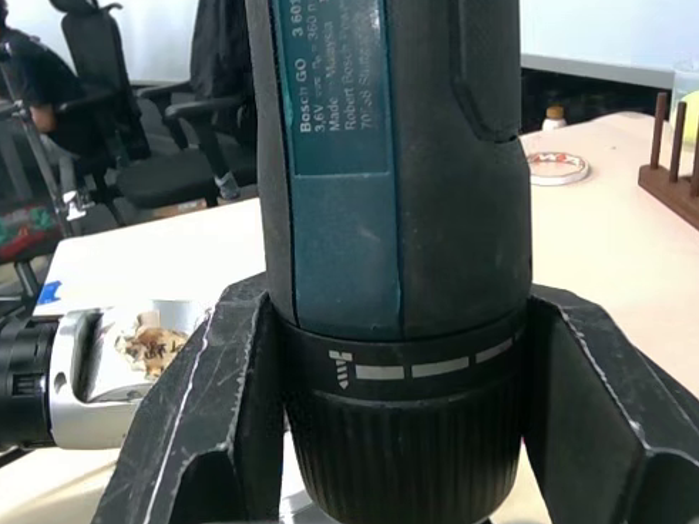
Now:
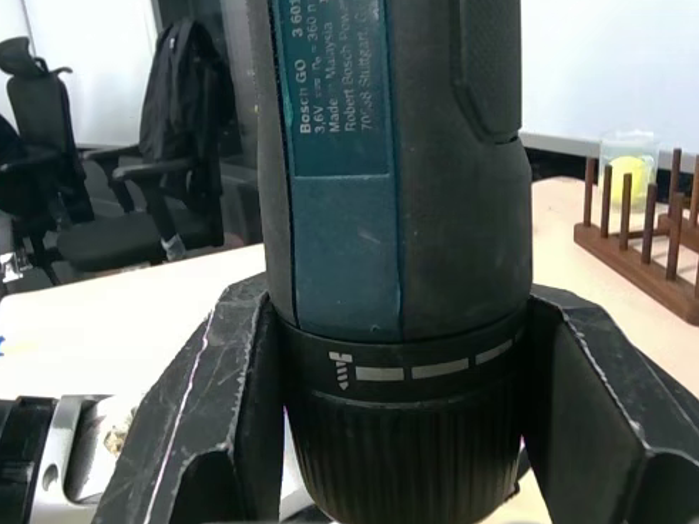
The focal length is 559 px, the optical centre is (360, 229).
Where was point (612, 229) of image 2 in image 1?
[683, 173]
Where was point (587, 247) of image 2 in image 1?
[653, 191]
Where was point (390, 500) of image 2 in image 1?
on the gripper
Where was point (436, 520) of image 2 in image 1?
on the gripper
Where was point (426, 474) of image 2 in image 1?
on the gripper
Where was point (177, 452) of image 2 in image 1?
on the gripper
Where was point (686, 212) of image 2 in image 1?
out of view
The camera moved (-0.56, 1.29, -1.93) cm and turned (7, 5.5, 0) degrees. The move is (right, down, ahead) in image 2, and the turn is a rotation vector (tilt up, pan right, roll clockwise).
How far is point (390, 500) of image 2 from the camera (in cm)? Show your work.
In image 1: it moves with the camera, so can't triangulate
Depth ≈ 8.0 cm
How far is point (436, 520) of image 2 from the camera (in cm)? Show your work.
In image 1: it moves with the camera, so can't triangulate
Depth ≈ 8.1 cm
